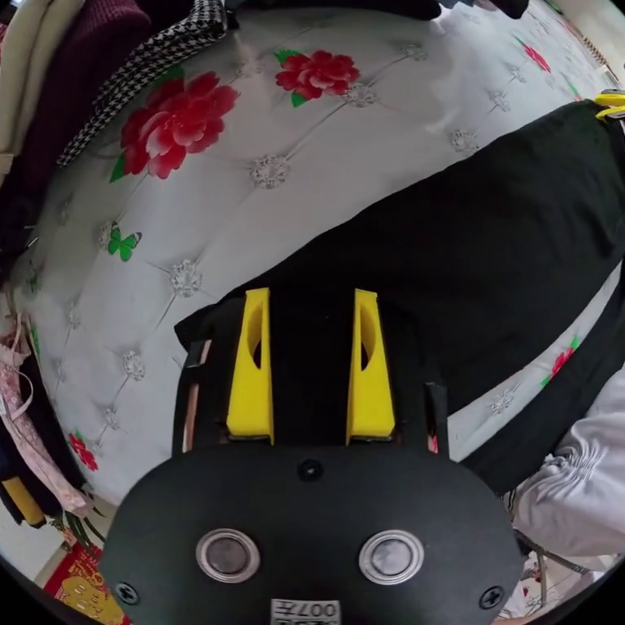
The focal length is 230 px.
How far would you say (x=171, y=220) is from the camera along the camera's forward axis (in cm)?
16.1

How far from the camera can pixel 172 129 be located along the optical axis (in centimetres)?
14.6

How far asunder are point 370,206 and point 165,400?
24.9 cm

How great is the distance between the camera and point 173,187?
15.6 cm

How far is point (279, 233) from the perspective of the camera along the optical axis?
16.1 cm

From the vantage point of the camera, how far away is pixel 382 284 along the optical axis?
0.165 m

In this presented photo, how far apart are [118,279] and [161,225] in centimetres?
7.1

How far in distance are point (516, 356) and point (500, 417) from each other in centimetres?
7.4

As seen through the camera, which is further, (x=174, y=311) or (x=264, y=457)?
(x=174, y=311)

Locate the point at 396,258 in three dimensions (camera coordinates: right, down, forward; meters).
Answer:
(0.061, -0.039, 0.157)

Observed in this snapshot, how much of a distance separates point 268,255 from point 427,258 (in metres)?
0.119

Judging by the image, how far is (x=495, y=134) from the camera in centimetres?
13.6

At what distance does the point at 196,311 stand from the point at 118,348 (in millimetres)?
108

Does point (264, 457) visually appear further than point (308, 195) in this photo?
No

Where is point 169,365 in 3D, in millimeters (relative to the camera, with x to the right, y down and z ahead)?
(-128, 50, 181)

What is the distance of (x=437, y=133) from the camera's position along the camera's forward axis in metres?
0.141

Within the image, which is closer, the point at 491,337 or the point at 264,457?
the point at 264,457

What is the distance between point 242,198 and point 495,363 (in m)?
0.256

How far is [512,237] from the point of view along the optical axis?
0.484ft

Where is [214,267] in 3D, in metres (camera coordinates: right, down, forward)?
(-0.076, -0.034, 0.166)

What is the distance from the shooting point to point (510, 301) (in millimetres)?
157
